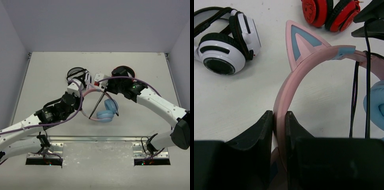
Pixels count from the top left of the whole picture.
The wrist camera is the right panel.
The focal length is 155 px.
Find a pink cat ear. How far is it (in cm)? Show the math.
Location: (302, 41)
Opposite edges: (287, 21), (309, 55)
Size in pixels = √((309 - 287)² + (55 - 21)²) = 40 px
True size ≈ 4.0 cm
Distance = focal length × true size / size in pixels = 155 × 4.0 / 40 = 15.5 cm
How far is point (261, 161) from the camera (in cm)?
7.5
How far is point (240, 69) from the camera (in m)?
0.387
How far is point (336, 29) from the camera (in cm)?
41.2
